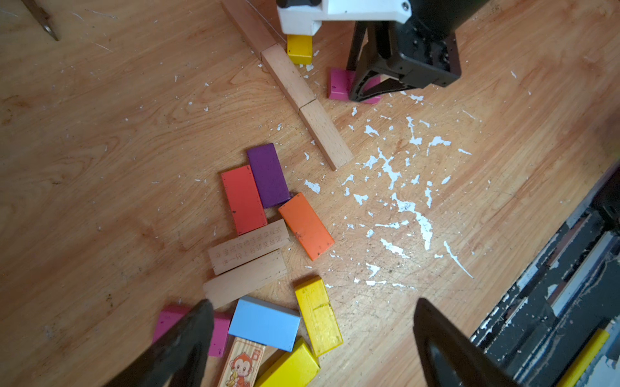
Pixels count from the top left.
Operator: Should the gripper move right or left so that it ends up farther from the light blue block at <264, 323>?
(A) left (B) right
Robot: B
Operator: What lateral direction in this image must the purple block at <268, 173> travel to become aligned with the gripper?
(A) right (B) left
Robot: A
Operator: Which side is the magenta block at <220, 332> on compared to the yellow painted block at <318, 324> in the image, right or left?
(A) left (B) right
Robot: A
Operator: Is it more than 2 inches in a straight line from the gripper's fingertips to the red block at <242, 199>?
(A) No (B) Yes
Robot: B
Operator: State whether the cartoon monkey appears to the right or left of the fingertips in the image.
(A) left (B) right
Robot: A
Operator: Does the orange block at <306, 226> fall outside a 11 inches radius around the gripper's fingertips?
(A) No (B) Yes
Robot: A
Operator: do the fingertips overshoot the light blue block at <264, 323> when the gripper goes 1.1 inches forward?
(A) No (B) Yes
Robot: A
Operator: To head to the orange block at <306, 226>, should the light blue block at <264, 323> move down or up in the image?
(A) down (B) up
Robot: B
